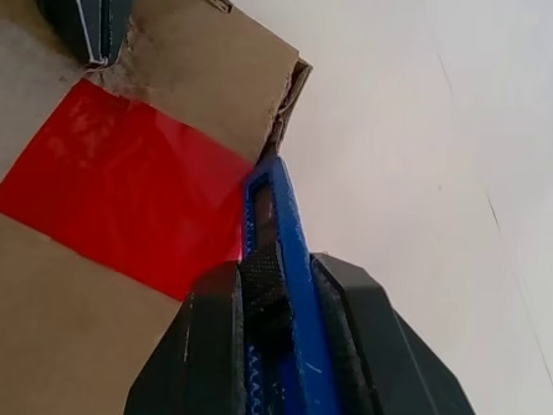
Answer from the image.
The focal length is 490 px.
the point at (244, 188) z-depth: 12 centimeters
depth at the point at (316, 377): 6 centimeters
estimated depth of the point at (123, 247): 11 centimeters
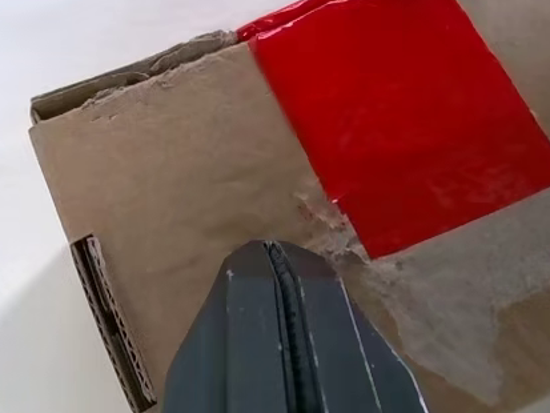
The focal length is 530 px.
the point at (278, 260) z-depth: 9 centimeters
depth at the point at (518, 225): 11 centimeters
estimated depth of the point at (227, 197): 10 centimeters
